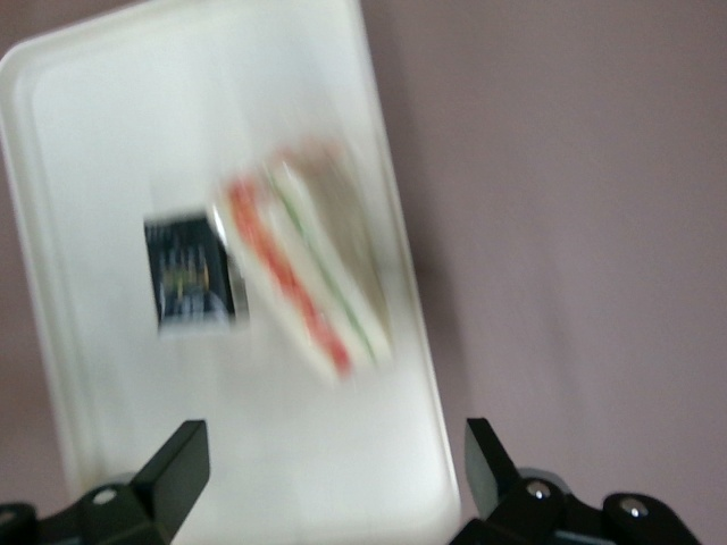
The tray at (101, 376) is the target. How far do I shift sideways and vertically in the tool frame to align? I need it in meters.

left: 0.185 meters and down: 0.042 meters

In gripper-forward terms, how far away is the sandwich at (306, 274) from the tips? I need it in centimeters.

~6.6 centimeters

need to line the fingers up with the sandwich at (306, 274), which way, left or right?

left

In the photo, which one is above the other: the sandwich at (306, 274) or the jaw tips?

the sandwich at (306, 274)

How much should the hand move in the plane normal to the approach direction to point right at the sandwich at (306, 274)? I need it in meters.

left: 0.021 meters and up: 0.045 meters

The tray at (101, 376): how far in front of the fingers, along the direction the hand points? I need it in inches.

~6.1 inches

